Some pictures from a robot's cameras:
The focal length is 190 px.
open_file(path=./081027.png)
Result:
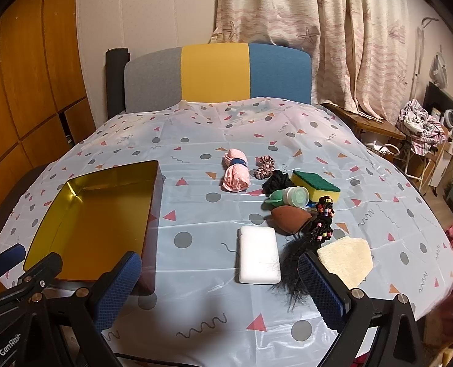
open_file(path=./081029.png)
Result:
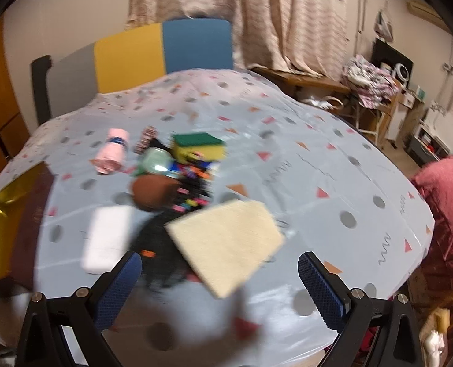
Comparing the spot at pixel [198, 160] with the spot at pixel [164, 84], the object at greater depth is the spot at pixel [164, 84].
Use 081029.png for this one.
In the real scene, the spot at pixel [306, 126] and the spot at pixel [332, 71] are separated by 120.0 centimeters, point to point.
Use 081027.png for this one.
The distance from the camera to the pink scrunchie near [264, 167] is 43.1 centimeters.
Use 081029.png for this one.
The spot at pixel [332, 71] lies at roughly 111.8 centimeters from the camera.
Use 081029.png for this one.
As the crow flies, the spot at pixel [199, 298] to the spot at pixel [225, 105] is 47.7 centimeters.
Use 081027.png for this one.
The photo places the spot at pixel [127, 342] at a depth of 15.2 centimeters.
